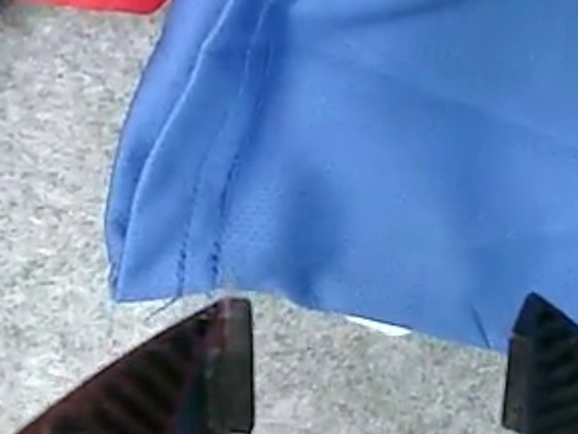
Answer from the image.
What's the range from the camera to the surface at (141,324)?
210 millimeters

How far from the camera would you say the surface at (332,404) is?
224 millimeters

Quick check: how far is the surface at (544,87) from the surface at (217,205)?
68 millimeters

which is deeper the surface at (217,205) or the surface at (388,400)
The surface at (388,400)

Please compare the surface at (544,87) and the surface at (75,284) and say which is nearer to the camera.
The surface at (544,87)

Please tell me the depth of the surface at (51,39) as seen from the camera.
170 millimeters

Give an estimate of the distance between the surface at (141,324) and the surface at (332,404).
51 millimeters

